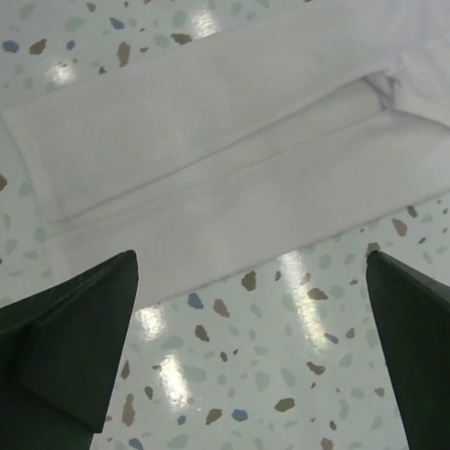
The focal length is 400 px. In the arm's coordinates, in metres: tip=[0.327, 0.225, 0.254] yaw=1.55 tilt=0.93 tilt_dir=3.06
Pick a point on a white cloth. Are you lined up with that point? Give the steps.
White cloth: pixel (184, 133)
Spot straight below the gripper: (233, 245)
Gap right in the image ≈ -0.048 m
Gap up in the image ≈ 0.109 m
Image right, in the arm's axes = (cos(yaw), sin(yaw)) = (cos(1.55), sin(1.55)) = (0.021, 1.000)
Image up, in the arm's axes = (-sin(yaw), cos(yaw)) = (-1.000, 0.021)
Move = gap right × image right + gap up × image up = -0.048 × (0.021, 1.000) + 0.109 × (-1.000, 0.021) = (-0.110, -0.046) m
Goal = tip + move = (0.327, 0.225) + (-0.110, -0.046) = (0.217, 0.179) m
Length of the move = √((-0.110)² + (-0.046)²) = 0.119 m
Lined up (within 0.02 m)? 0.119 ≥ 0.02, so no
